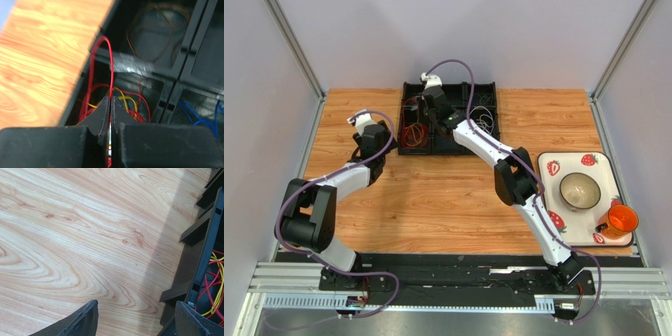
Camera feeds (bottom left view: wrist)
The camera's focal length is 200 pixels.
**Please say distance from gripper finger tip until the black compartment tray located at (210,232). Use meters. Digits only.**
0.114

